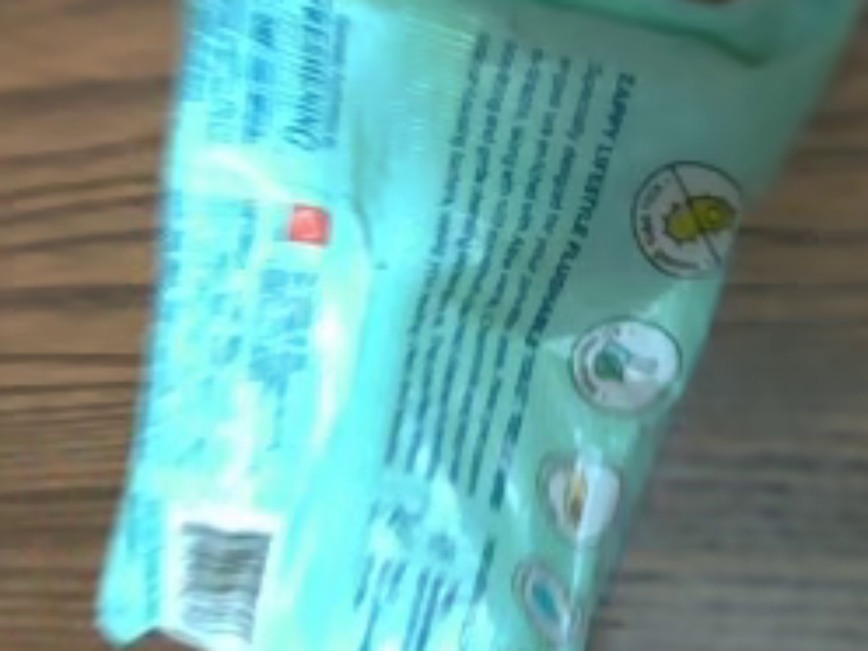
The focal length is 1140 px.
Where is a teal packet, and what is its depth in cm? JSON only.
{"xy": [488, 127], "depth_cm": 12.4}
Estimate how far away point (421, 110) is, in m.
0.124
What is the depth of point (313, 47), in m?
0.125
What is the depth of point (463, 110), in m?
0.123
